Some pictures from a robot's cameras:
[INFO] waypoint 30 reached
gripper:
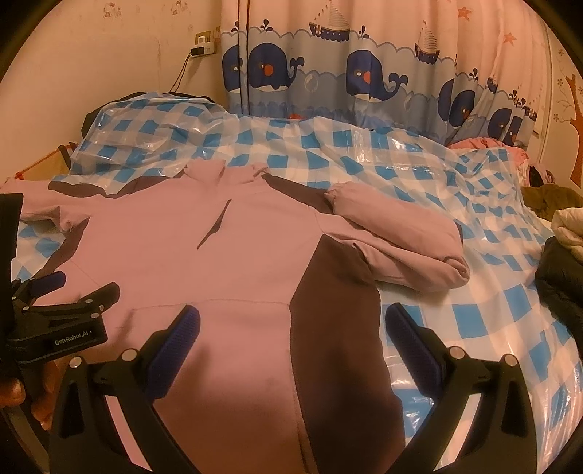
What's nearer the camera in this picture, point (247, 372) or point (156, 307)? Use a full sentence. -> Between point (247, 372) and point (156, 307), the one closer to the camera is point (247, 372).
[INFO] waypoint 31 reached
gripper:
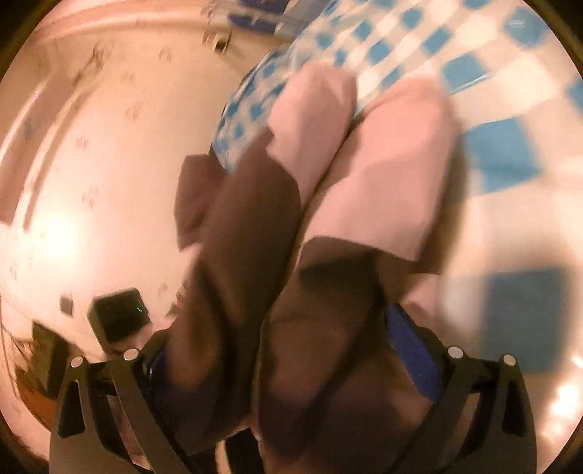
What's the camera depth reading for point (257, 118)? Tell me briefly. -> From the lens, point (257, 118) is about 684 millimeters away.
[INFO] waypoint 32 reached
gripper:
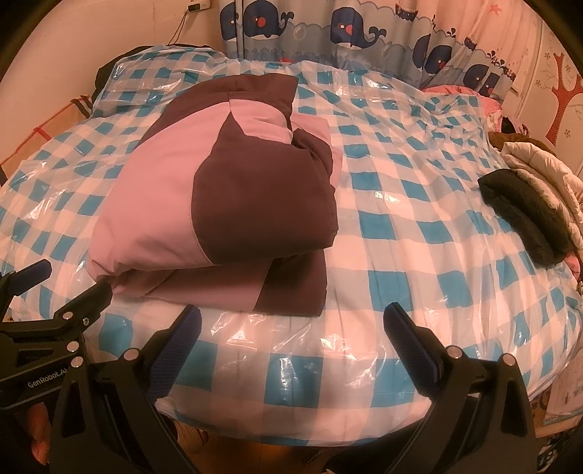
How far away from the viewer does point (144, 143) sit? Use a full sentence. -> The estimated depth of point (144, 143) from the camera is 233 millimeters.
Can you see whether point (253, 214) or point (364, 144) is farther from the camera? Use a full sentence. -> Between point (253, 214) and point (364, 144), the object deeper in the scene is point (364, 144).
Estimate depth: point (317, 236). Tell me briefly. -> From the lens, point (317, 236) is about 147 millimeters away.
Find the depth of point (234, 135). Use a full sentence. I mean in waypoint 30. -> The estimated depth of point (234, 135) from the camera is 663 millimeters.
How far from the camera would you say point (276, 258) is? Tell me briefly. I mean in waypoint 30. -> The camera's distance to point (276, 258) comes out to 288 millimeters.
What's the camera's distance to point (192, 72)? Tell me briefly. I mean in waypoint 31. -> Looking through the camera, point (192, 72) is about 1011 millimeters away.
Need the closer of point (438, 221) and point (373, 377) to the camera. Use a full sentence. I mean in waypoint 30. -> Of point (438, 221) and point (373, 377), nearest the camera position is point (373, 377).
